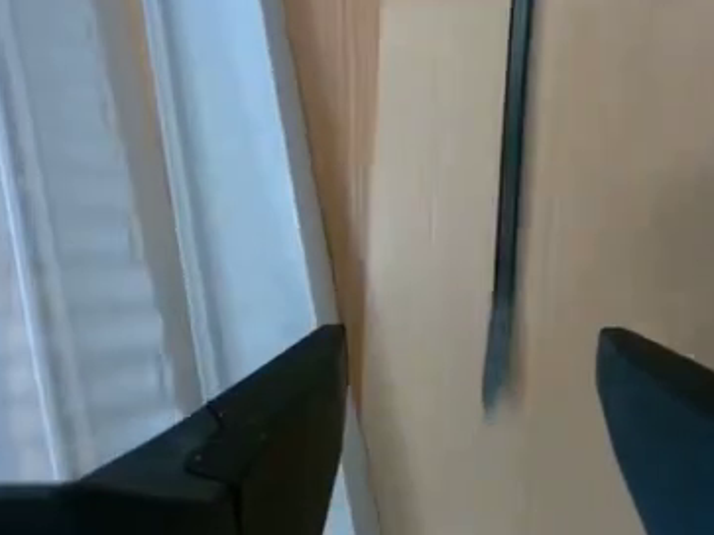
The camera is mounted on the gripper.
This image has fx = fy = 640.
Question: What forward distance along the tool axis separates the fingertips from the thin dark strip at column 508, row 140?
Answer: About 50 mm

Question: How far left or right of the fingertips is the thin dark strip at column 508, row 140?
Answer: Right by 11 mm

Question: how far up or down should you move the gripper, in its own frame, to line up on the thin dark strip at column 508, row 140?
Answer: Up by 27 mm

